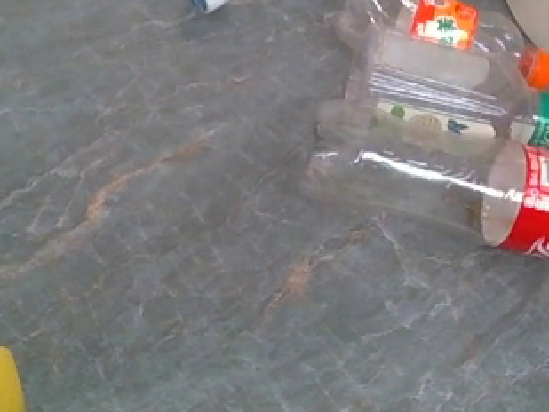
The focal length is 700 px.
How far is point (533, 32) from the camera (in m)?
0.546
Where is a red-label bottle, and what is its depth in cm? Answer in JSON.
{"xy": [548, 206], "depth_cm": 37.5}
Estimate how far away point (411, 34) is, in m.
0.447
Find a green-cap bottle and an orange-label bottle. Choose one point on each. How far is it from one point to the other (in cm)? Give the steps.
Green-cap bottle: at (459, 112), depth ≈ 41.5 cm
Orange-label bottle: at (434, 16), depth ≈ 45.6 cm
Gap across the image ≈ 6.3 cm
Depth gap = 45.6 − 41.5 = 4.1 cm
Total distance = √(gap across the image² + depth gap²) = √(6.3² + 4.1²) = 7.5 cm
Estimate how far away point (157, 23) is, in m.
0.463
